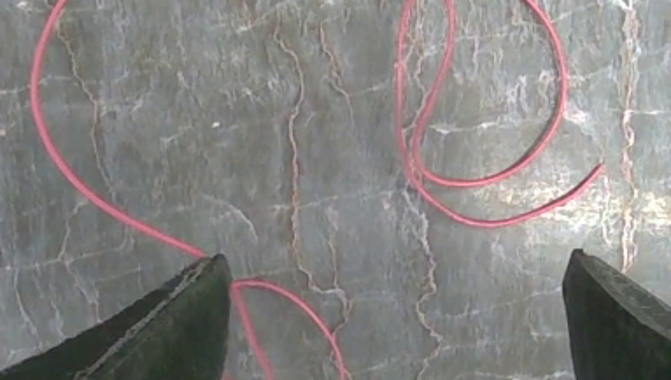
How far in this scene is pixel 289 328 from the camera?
214 millimetres

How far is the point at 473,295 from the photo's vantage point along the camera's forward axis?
21.2cm

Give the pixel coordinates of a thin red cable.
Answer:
[35,83]

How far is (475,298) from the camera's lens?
212mm

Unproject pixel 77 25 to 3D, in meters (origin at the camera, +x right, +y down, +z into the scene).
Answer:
(-0.064, -0.042, 0.196)

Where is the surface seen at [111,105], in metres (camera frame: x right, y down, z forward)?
(-0.057, -0.022, 0.200)

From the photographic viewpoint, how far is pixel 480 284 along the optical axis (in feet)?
0.69

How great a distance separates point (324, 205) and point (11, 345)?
94 mm

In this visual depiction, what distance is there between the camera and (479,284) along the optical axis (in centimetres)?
21.1

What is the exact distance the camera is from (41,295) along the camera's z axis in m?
0.21

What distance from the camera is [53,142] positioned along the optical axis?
20.3cm

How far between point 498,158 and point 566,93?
0.083ft

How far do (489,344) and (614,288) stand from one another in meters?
0.10

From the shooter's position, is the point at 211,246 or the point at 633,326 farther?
the point at 211,246

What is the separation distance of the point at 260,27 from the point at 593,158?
0.316 feet

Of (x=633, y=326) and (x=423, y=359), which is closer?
(x=633, y=326)

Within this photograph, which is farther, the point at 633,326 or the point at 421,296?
the point at 421,296

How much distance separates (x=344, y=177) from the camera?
0.671 ft
